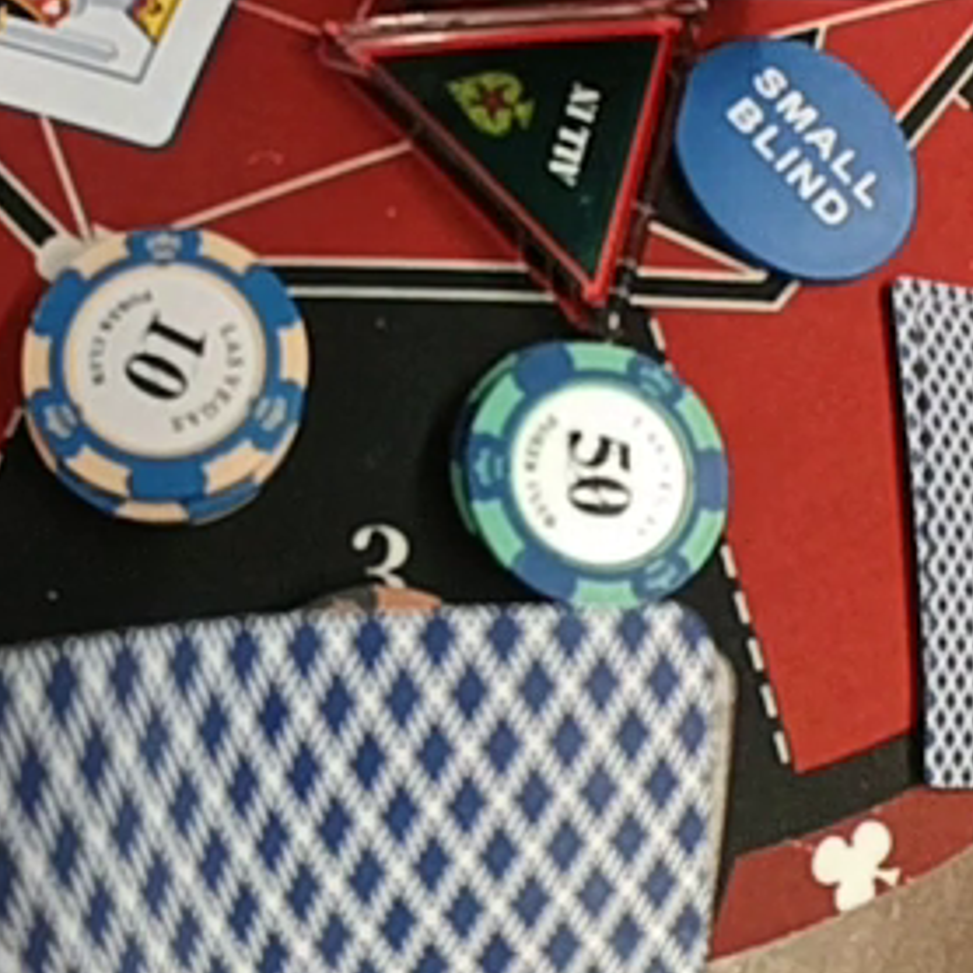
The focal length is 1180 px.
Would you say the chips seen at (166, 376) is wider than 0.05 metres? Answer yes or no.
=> no
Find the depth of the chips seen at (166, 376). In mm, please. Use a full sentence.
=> The estimated depth of the chips seen at (166, 376) from the camera is 159 millimetres.
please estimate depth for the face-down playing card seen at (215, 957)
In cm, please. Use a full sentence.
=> The face-down playing card seen at (215, 957) has a depth from the camera of 5.0 centimetres.
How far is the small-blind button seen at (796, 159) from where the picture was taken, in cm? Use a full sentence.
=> The z-distance from the camera to the small-blind button seen at (796, 159) is 19.6 centimetres.
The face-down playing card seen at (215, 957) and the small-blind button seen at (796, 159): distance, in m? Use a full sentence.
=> Measured in 3D, the distance from the face-down playing card seen at (215, 957) to the small-blind button seen at (796, 159) is 0.181 metres.
